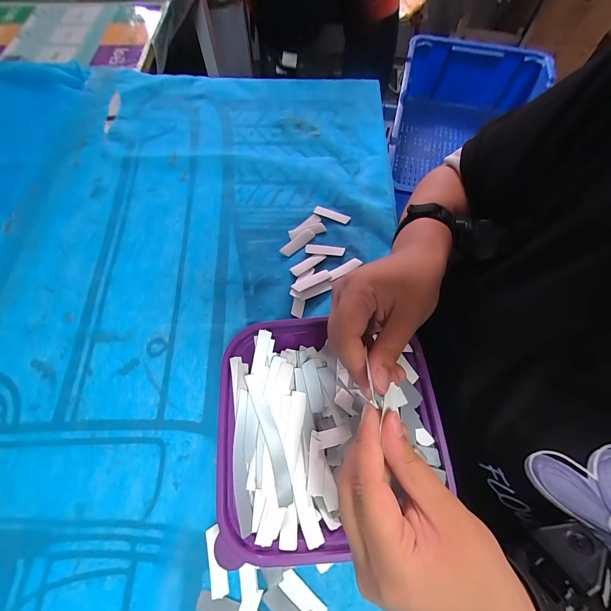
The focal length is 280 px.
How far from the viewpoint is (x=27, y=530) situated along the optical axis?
0.246m

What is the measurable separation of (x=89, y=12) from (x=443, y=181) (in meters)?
0.796

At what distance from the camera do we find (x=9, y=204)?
14.95 inches

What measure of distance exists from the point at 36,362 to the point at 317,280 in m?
0.313

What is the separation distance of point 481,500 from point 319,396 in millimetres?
158

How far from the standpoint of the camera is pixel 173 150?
410 millimetres

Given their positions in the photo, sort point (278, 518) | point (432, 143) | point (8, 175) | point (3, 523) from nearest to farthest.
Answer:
point (278, 518), point (3, 523), point (8, 175), point (432, 143)

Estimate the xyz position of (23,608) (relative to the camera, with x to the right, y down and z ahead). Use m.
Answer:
(-0.224, 0.241, 0.226)

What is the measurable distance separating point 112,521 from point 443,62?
4.897 feet

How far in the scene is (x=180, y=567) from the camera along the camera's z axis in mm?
231

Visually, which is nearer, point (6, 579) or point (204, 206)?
point (6, 579)

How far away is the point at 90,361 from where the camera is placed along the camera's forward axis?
30.0 centimetres

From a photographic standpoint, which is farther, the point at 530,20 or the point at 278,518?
the point at 530,20

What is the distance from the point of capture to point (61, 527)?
9.68 inches

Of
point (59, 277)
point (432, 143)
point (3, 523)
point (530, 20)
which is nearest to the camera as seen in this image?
point (3, 523)

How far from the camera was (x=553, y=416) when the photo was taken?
20.0cm

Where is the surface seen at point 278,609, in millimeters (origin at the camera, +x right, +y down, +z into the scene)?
(-21, 236, 220)

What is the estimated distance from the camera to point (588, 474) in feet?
0.576

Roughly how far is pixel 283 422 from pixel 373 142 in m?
0.412

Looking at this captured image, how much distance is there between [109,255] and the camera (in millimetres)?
350

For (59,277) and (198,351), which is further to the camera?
(59,277)

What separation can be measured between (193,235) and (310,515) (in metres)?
0.324

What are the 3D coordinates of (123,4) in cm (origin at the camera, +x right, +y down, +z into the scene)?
(-39.9, -66.0, 62.2)
